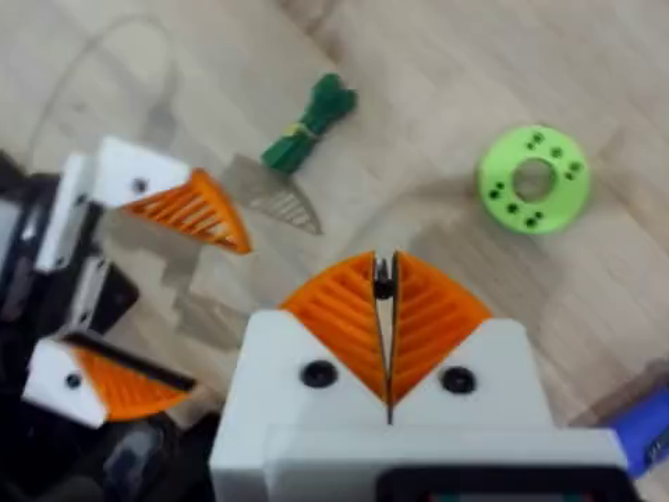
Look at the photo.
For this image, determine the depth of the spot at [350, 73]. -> 44.6 cm
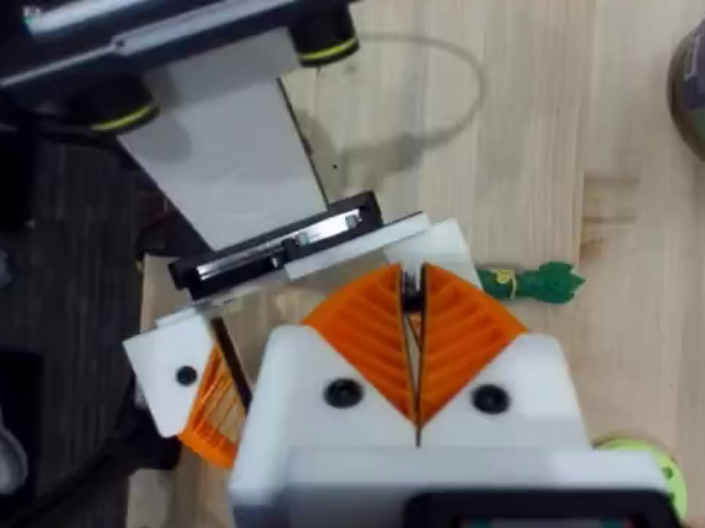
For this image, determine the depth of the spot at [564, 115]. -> 43.3 cm
